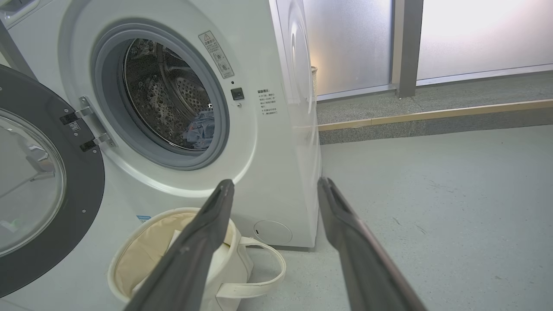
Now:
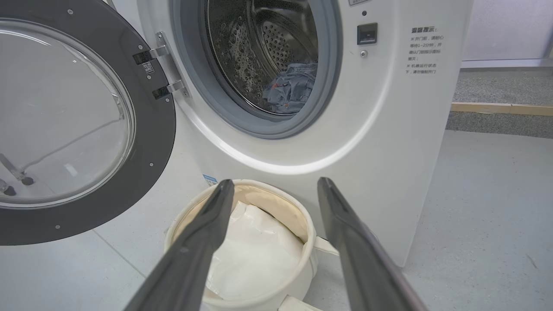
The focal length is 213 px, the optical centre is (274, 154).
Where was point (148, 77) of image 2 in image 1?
[75, 134]
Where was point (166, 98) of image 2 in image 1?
[94, 150]
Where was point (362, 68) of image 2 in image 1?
[240, 113]
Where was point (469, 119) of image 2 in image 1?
[348, 133]
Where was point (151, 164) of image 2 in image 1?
[84, 210]
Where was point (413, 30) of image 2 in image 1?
[258, 91]
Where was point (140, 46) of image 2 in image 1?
[65, 110]
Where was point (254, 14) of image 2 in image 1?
[168, 72]
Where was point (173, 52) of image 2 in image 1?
[96, 110]
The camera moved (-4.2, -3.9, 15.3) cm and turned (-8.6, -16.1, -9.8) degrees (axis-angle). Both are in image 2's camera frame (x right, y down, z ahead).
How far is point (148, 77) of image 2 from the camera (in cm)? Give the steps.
In image 1: (75, 134)
Lens distortion: too large to triangulate
Depth ≈ 44.4 cm
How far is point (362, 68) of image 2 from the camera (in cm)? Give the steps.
In image 1: (240, 113)
Lens distortion: small
Without the rotation = (240, 113) rotated by (8.6, 16.1, 9.8) degrees = (311, 78)
Parallax in x = 311 - 362 = -51 px
Pixels from centre = 311 - 274 = 37 px
Depth = (focal length * move right - pixels from centre * move ahead) / parallax = (213 * (-4.2) - 37 * 15.3) / (-51) = (-894.6 - 566.1) / (-51) = -1460.7 / (-51) = 28.6 cm
